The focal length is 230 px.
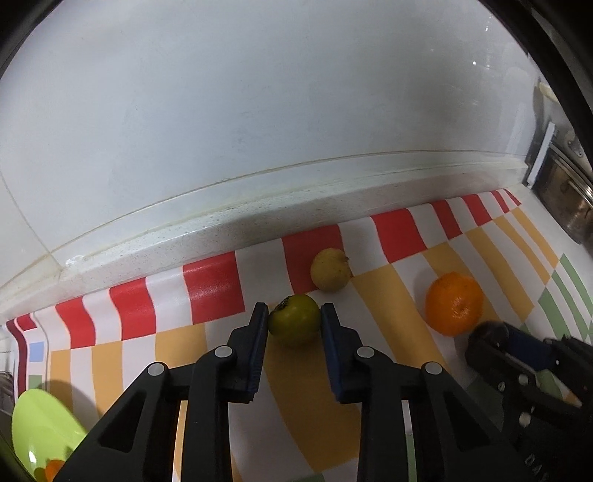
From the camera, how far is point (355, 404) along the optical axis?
0.331ft

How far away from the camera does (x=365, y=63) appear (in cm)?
10.0

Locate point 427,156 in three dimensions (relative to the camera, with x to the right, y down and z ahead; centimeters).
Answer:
(12.4, -8.9, 17.2)

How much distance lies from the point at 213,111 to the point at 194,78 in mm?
23

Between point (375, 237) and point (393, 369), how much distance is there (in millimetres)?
122

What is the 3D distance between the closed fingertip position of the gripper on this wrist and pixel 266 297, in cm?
2.7

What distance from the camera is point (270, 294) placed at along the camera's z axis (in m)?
0.15

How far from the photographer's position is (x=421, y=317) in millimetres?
133

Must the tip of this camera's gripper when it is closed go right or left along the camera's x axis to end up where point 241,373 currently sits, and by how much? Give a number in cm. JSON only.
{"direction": "left", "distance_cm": 1.8}

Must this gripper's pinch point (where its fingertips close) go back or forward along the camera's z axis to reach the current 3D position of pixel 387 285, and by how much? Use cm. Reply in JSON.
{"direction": "forward", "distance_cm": 2.1}

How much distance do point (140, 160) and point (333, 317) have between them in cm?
13.4

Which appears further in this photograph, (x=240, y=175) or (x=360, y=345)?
(x=240, y=175)

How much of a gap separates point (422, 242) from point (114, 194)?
0.23 meters

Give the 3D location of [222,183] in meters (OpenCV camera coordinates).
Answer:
(-0.045, -0.043, 0.133)

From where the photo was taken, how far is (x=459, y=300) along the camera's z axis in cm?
10.5

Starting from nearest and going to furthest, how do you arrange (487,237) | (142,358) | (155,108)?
(155,108), (142,358), (487,237)

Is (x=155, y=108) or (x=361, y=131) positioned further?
(x=361, y=131)

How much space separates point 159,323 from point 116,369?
0.05 metres

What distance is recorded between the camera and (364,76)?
106 millimetres

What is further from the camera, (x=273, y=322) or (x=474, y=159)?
(x=474, y=159)

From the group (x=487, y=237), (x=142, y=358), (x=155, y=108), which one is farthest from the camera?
(x=487, y=237)

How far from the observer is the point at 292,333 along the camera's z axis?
0.11 m

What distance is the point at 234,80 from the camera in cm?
9.0

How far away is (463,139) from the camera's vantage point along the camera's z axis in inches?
6.77

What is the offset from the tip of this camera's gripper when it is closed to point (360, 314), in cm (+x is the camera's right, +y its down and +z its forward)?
(4.3, 0.6, 0.8)

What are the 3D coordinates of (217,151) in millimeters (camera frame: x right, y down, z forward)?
(-44, -58, 117)

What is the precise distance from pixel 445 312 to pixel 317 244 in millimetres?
98
